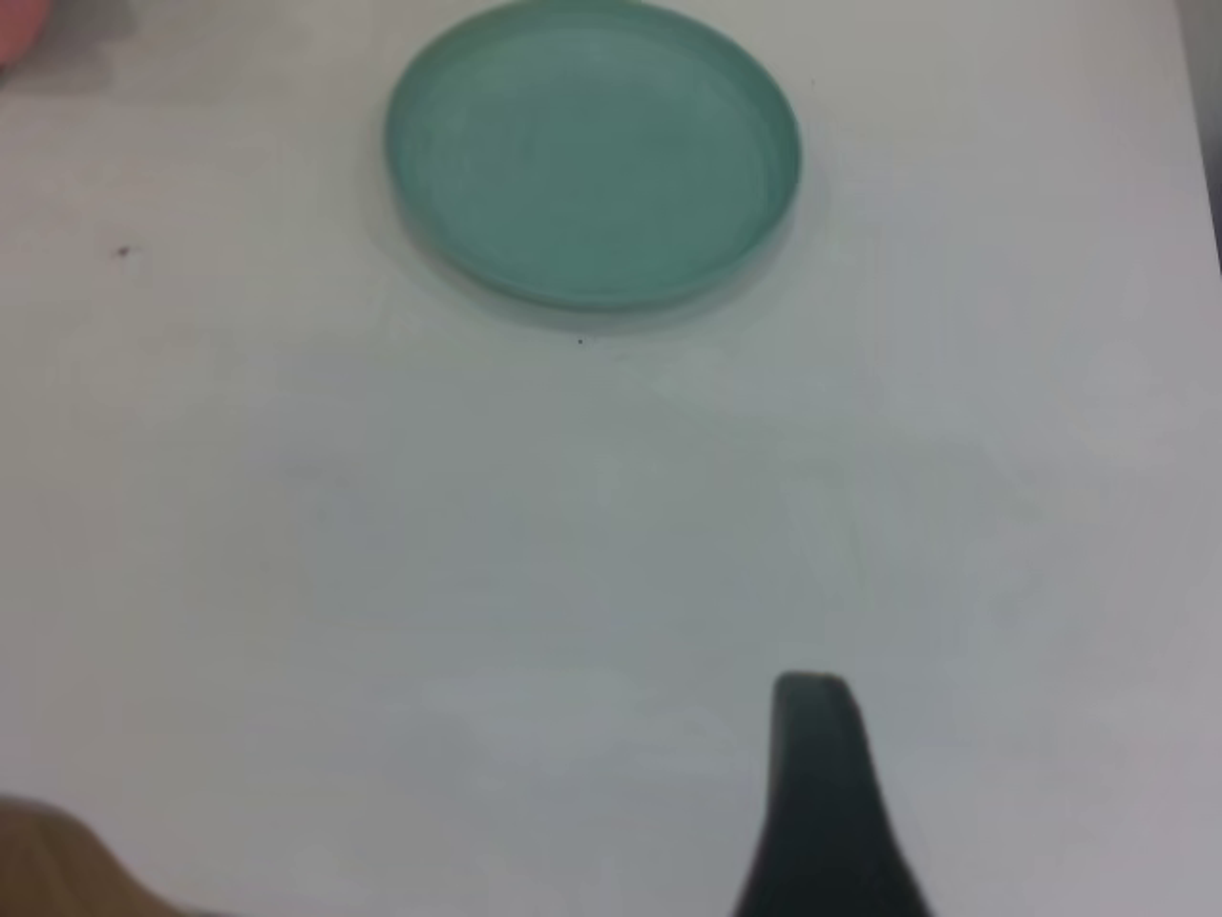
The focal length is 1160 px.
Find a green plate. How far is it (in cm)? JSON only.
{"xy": [596, 153], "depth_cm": 58.3}
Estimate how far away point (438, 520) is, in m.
0.477
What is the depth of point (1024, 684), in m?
0.457
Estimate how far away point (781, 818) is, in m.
0.096
